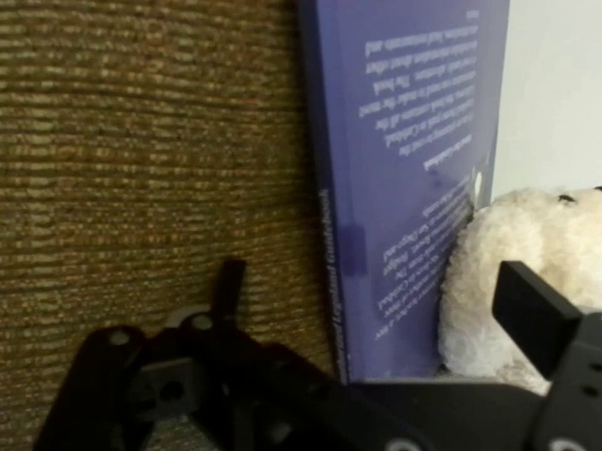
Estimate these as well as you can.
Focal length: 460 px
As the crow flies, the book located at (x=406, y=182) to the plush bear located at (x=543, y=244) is 77 mm.
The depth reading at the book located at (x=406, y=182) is 157 mm.
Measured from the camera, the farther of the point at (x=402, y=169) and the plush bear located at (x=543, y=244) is the plush bear located at (x=543, y=244).
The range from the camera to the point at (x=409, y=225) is 164 mm.
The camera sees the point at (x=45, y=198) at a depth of 118 mm.
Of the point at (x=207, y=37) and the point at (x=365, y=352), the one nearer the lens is the point at (x=207, y=37).
